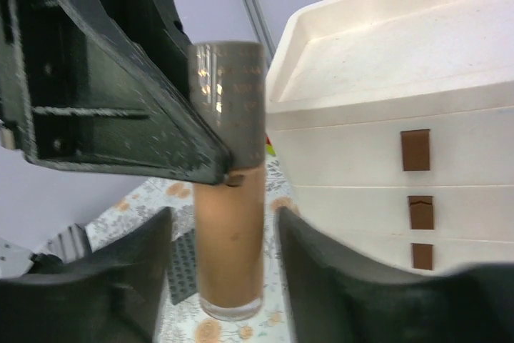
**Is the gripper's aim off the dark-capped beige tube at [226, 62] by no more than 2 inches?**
no

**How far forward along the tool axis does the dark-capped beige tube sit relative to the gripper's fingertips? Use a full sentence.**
Looking down the gripper's axis, the fingertips are behind the dark-capped beige tube by 0.7 inches.

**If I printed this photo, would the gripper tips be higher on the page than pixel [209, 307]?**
Yes.

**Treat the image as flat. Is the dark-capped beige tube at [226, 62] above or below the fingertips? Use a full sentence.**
The dark-capped beige tube at [226, 62] appears above the fingertips in the image.

